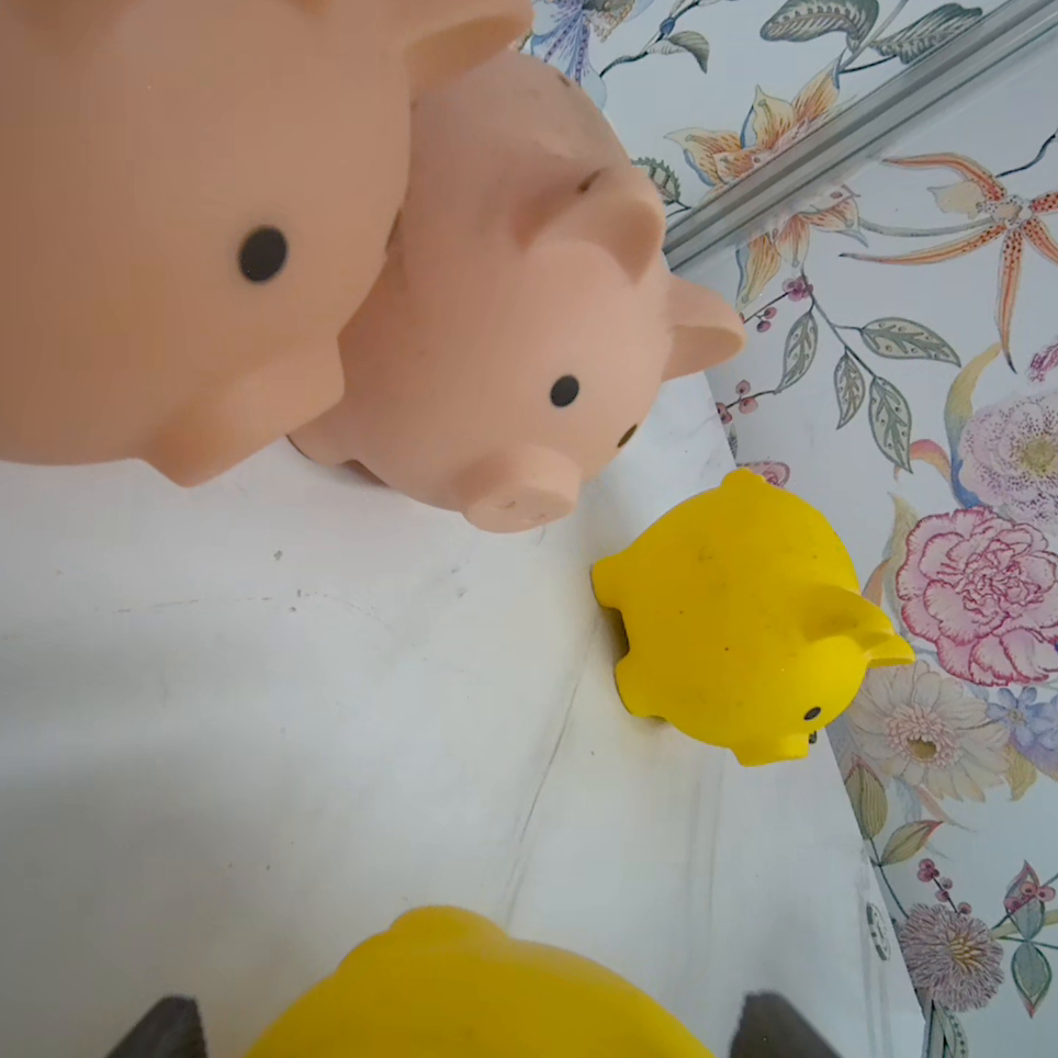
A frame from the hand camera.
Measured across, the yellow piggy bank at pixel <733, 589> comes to 109 millimeters.
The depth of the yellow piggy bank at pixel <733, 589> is 297 millimeters.
